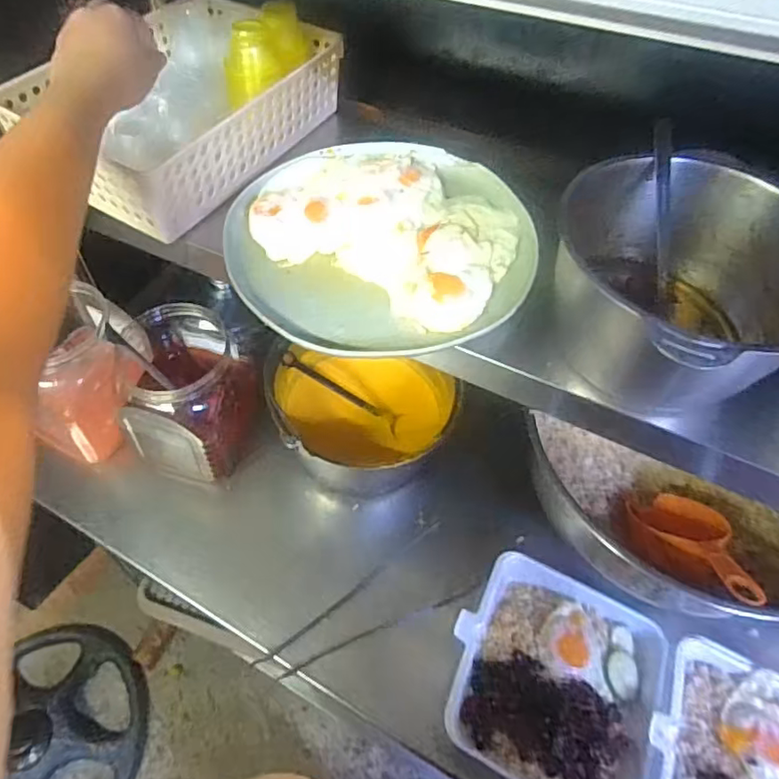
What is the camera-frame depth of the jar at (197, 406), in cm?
67.5
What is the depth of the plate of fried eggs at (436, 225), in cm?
49.7
